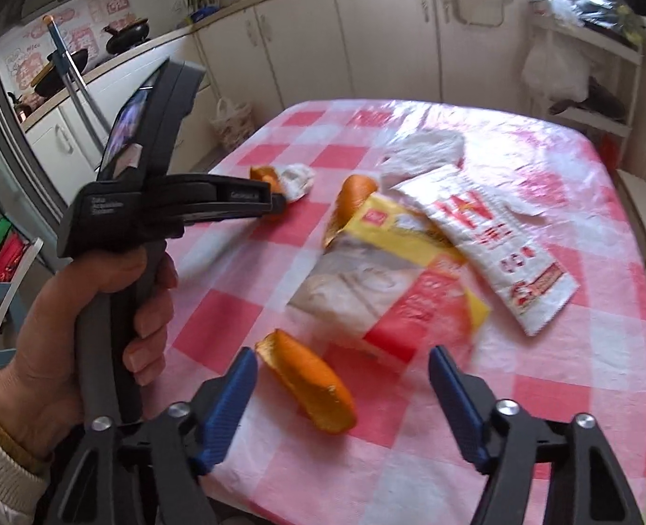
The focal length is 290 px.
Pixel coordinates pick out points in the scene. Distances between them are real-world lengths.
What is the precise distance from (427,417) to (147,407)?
0.588 ft

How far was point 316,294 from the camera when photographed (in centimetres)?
16.0

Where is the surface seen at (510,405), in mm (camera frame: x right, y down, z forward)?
(55, 42, 65)

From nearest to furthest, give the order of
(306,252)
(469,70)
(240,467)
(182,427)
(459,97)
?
1. (182,427)
2. (240,467)
3. (306,252)
4. (469,70)
5. (459,97)

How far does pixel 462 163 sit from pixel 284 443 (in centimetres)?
28.4

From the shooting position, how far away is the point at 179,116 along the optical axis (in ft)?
0.42

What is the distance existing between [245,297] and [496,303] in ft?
0.55

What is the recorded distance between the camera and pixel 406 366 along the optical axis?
5.22 inches

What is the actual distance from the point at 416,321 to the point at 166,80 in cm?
18.8

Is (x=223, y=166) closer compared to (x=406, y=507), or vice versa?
(x=406, y=507)

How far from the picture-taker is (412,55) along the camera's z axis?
846 mm

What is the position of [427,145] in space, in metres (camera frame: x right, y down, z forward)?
(0.108, -0.126, 0.276)

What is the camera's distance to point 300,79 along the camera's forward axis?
3.638ft

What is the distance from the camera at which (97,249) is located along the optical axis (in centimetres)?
9.9

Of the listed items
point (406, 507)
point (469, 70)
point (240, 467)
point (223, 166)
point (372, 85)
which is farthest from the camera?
point (372, 85)

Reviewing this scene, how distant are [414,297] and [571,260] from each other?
13.6 centimetres

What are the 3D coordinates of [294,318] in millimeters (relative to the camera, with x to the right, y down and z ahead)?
(-19, 35, 183)

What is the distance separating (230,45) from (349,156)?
1.26 m

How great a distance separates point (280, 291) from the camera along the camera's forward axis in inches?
7.85

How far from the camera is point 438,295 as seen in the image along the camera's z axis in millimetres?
152

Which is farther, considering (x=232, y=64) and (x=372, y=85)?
(x=232, y=64)

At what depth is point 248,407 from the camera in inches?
5.73

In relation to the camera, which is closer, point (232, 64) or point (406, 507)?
point (406, 507)
